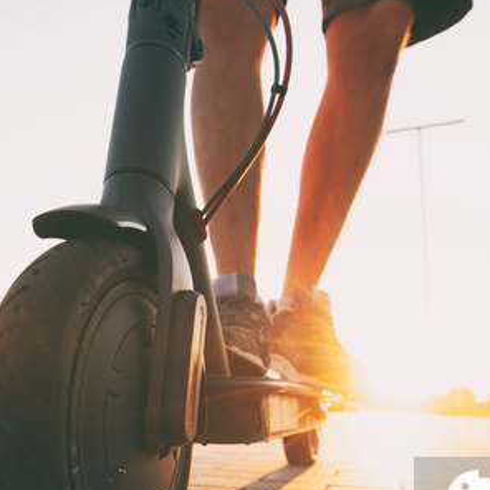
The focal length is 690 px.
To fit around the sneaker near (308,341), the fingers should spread 8 cm.
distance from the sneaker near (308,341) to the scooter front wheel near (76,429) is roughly 50 cm
